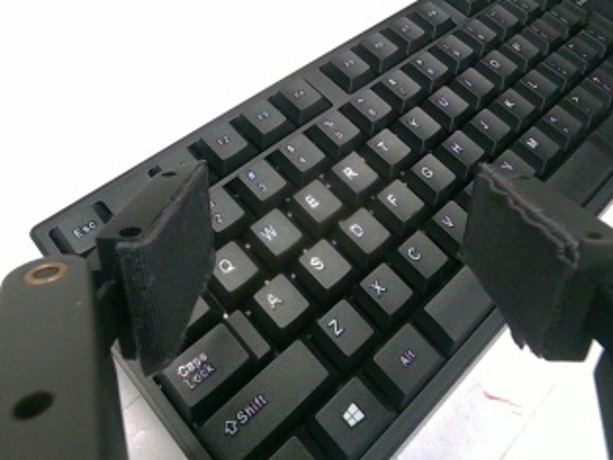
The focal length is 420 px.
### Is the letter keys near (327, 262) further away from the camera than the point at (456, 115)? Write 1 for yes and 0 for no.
0

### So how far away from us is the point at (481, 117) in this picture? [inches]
6.8 inches

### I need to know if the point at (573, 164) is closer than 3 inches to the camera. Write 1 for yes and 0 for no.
0

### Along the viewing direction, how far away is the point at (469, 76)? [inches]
7.2 inches

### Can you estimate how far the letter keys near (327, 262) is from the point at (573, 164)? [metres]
0.112 metres

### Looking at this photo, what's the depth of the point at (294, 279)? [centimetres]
13.8 centimetres

